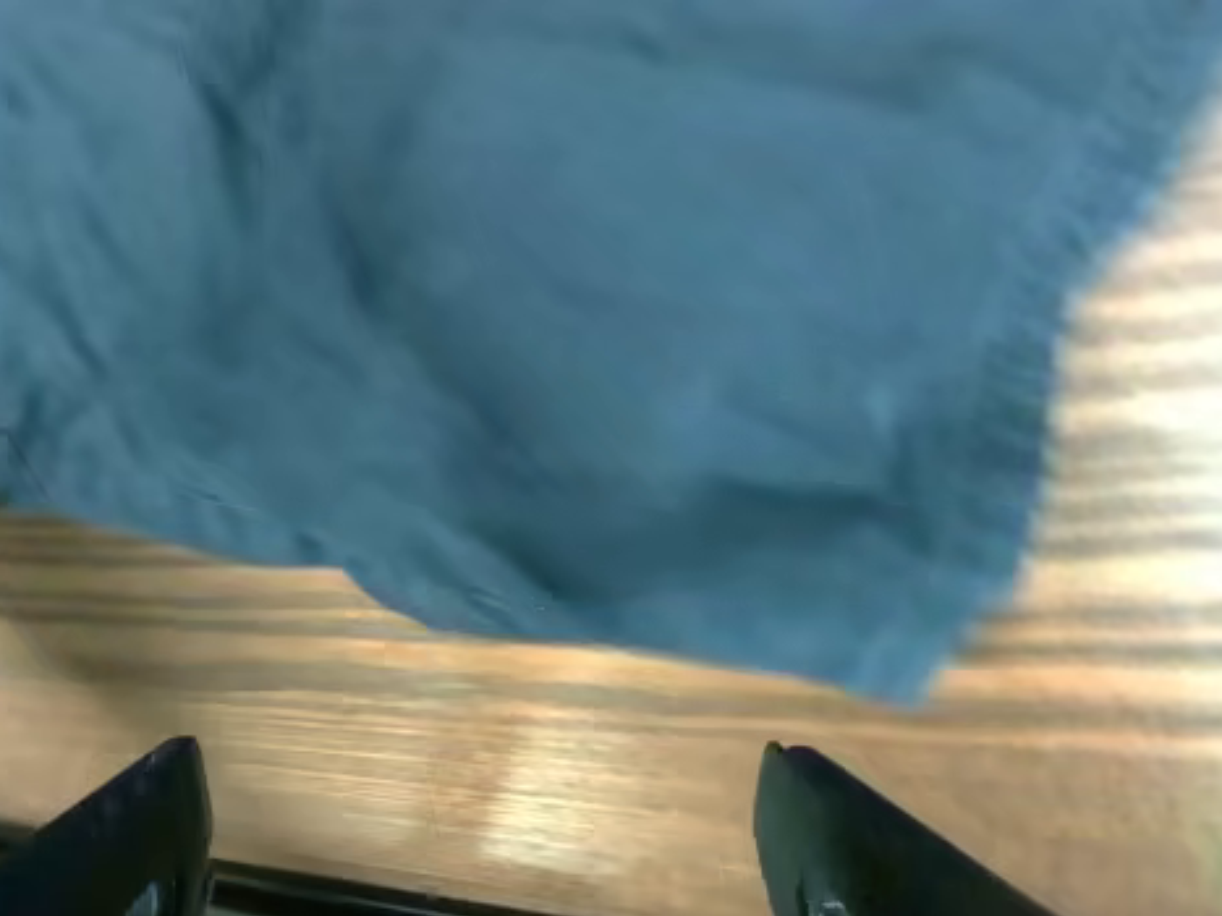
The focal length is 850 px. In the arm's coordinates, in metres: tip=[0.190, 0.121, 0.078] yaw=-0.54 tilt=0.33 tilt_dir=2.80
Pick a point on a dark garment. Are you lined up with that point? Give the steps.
Dark garment: at (519, 304)
Going straight down, the gripper lands at: (650, 440)
Error right in the image ~ -0.028 m
Error up in the image ~ 0.024 m
Image right, in the arm's axes = (cos(yaw), sin(yaw)) = (cos(-0.54), sin(-0.54)) = (0.858, -0.514)
Image up, in the arm's axes = (-sin(yaw), cos(yaw)) = (0.514, 0.858)
Move = error right * image right + error up * image up = -0.028 * (0.858, -0.514) + 0.024 * (0.514, 0.858) = (-0.012, 0.035) m
New position = tip + move = (0.190, 0.121) + (-0.012, 0.035) = (0.178, 0.156) m
Distance to move = sqrt((-0.012)**2 + 0.035**2) = 0.037 m
Lined up (within 0.02 m)? 0.037 >= 0.02, so no
